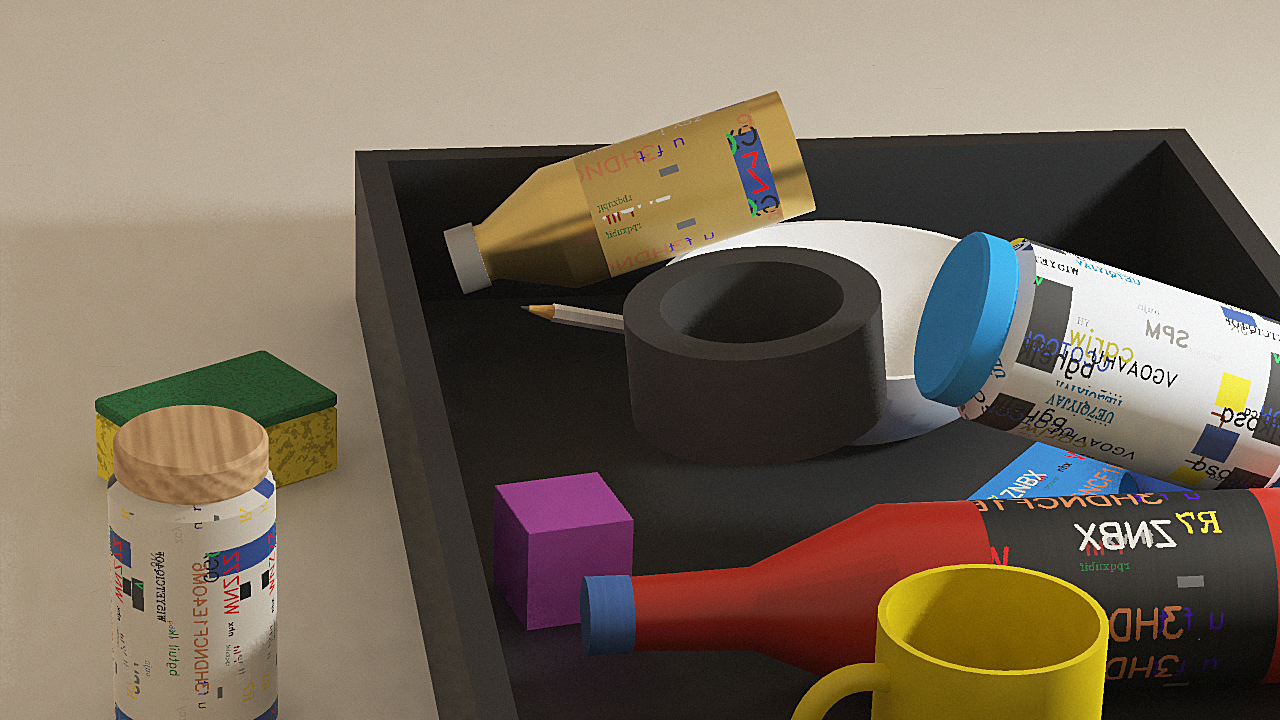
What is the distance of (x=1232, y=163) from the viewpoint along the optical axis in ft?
6.623

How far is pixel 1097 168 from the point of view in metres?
1.842

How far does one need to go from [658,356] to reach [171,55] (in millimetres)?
648

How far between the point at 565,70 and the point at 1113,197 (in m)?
0.386

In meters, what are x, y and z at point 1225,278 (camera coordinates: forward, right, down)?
(1.752, 0.266, -0.037)

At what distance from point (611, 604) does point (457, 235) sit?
321 millimetres

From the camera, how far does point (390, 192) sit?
1.752 meters

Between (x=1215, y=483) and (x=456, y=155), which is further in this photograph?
(x=456, y=155)

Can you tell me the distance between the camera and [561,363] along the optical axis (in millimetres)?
1761

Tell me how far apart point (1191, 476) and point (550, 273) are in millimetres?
342

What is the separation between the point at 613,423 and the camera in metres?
1.705

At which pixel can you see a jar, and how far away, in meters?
[1103,364], 1.481 meters

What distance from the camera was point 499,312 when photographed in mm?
1810

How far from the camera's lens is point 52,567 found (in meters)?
1.573

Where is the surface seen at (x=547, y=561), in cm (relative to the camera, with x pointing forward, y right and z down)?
(152.0, -3.7, 8.0)

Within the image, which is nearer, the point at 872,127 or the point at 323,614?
the point at 323,614

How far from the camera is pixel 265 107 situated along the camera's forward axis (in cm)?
205.1

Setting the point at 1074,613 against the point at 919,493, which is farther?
the point at 919,493
